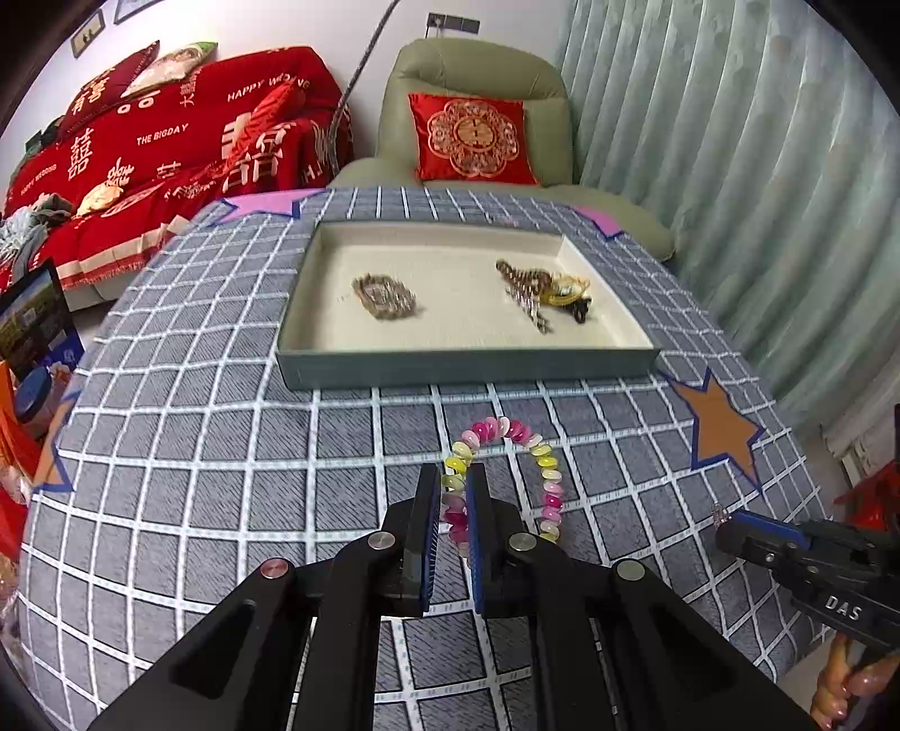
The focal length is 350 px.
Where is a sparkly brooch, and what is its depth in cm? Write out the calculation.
Position in the image: (386, 297)
Endpoints: (357, 295), (416, 299)
Apparent size = √((416 - 357)² + (299 - 295)²) = 59 px
Actual size ≈ 5.0 cm
Distance = focal length × actual size / apparent size = 350 × 5.0 / 59 = 29.7 cm
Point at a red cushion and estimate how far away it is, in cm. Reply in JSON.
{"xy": [473, 138], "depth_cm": 91.3}
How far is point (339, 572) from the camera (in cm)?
6.7
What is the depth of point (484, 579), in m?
0.07
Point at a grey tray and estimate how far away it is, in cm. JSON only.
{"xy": [467, 369], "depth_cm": 22.6}
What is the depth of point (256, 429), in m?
0.19
